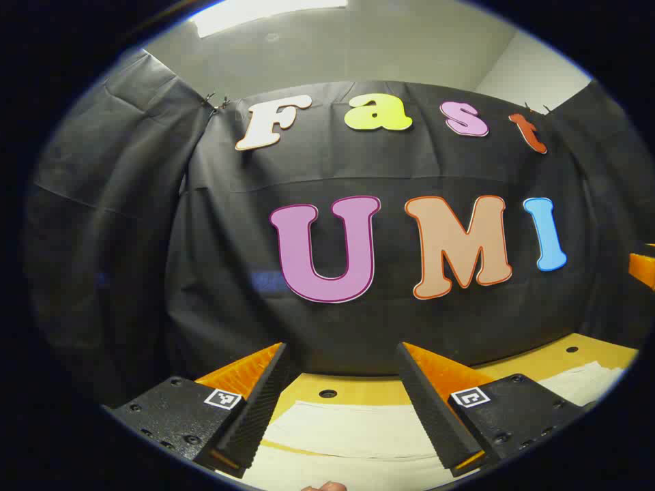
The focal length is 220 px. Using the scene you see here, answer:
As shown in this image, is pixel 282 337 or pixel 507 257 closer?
pixel 507 257

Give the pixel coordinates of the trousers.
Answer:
(344,432)

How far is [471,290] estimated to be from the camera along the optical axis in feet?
1.706

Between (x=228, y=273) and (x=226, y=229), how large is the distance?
6.45 inches

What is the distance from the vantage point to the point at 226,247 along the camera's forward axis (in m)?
0.675

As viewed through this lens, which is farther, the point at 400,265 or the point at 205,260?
the point at 205,260

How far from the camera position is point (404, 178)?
573 millimetres

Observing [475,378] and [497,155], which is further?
[497,155]

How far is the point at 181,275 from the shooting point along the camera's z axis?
0.675 metres

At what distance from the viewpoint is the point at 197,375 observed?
569mm

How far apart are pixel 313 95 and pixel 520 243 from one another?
3.207ft

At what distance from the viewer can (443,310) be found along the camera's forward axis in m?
0.536

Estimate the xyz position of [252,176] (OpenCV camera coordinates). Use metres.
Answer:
(-0.258, -0.267, 0.681)

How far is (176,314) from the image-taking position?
2.164ft

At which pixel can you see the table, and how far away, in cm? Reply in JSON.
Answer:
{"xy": [379, 390], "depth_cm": 52.0}

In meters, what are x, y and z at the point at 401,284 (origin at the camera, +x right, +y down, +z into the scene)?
(0.201, 0.122, 0.561)

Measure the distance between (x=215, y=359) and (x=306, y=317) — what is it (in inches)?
16.45

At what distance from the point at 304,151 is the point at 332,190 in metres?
0.193

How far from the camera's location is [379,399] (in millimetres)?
458
